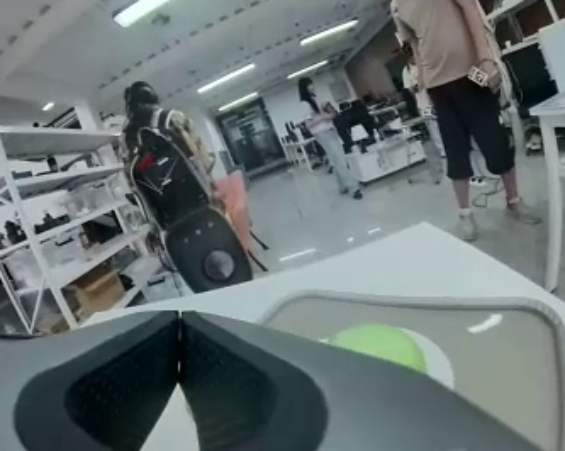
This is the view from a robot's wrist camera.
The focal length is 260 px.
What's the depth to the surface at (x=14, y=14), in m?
about 0.89 metres
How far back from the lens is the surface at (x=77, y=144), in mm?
about 2149 millimetres
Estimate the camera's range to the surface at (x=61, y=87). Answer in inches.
about 87 inches
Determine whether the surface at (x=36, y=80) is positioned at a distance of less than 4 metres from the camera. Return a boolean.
true
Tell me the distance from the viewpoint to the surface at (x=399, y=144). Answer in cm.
about 350 centimetres
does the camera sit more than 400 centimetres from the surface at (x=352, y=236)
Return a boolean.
false
